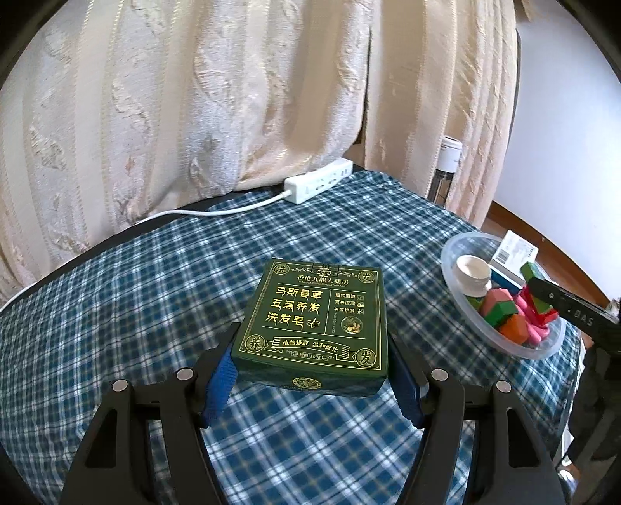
Edge to edge, how wide is the dark green box near (313, 326)?
Approximately 6.4 cm
Who's closer to the camera, the white power strip near (302, 186) or the green brick near (501, 311)?
The green brick
How far does the dark green box near (313, 326) lie from the point of view of this shot?
Approximately 10.2 cm
